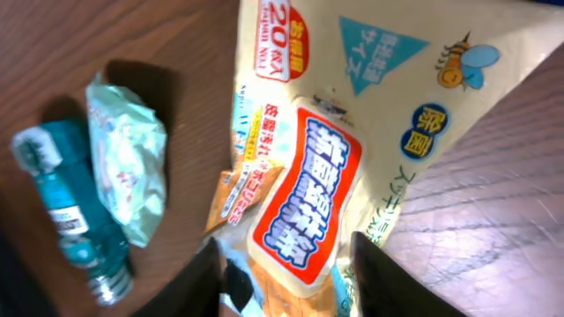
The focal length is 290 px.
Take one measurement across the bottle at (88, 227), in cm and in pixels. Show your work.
Physical size ~ 17.4 cm
Endpoints: (42, 124), (120, 299)
Size in the image = sqrt((120 - 42)**2 + (299 - 124)**2) = 192 px
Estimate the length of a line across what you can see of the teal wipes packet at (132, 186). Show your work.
Physical size ~ 11.8 cm
Endpoints: (122, 87), (139, 246)
Size in the image = sqrt((139 - 122)**2 + (246 - 87)**2) = 160 px
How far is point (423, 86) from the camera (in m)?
0.099
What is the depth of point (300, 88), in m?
0.132
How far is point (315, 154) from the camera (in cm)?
14.0
